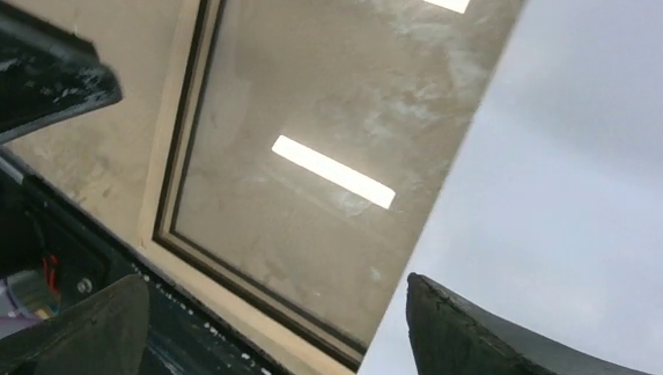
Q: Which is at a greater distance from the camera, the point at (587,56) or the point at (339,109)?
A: the point at (339,109)
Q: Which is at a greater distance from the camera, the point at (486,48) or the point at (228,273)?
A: the point at (228,273)
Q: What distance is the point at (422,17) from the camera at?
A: 27.2 cm
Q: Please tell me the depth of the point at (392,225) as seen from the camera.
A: 30.6 cm
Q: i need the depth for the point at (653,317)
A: 25.9 cm
